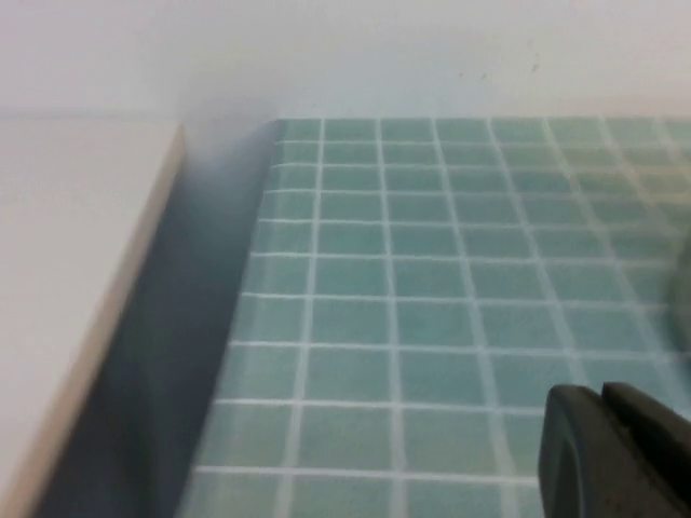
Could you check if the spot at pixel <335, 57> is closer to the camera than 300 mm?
No.

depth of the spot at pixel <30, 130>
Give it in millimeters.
About 578 mm.

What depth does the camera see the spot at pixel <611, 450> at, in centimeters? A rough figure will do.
About 9 cm.

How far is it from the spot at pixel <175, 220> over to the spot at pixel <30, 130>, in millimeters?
About 153 mm.

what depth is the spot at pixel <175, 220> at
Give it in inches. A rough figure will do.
About 26 in.

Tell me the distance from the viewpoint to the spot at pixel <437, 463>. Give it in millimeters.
About 303 mm.

